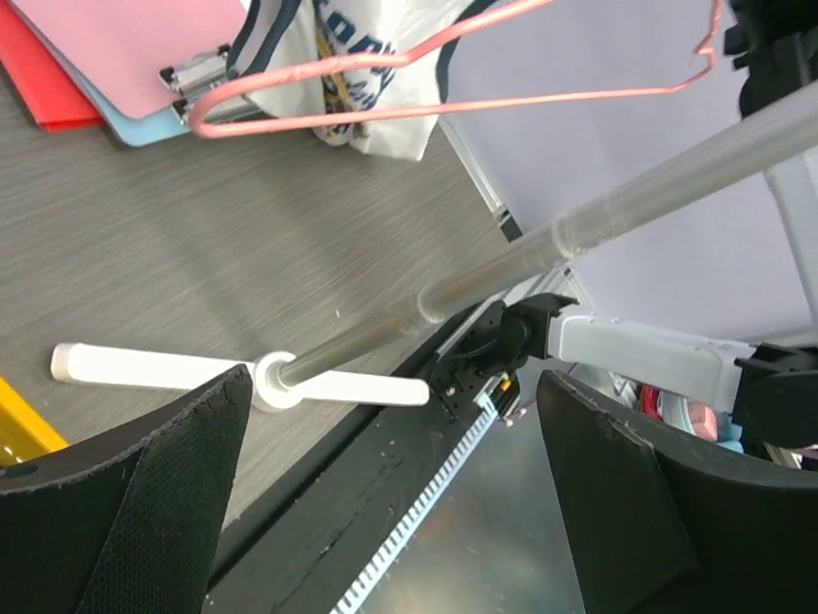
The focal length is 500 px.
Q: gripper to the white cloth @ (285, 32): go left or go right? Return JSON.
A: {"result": "left"}
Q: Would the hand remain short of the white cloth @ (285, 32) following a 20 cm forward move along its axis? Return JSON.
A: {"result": true}
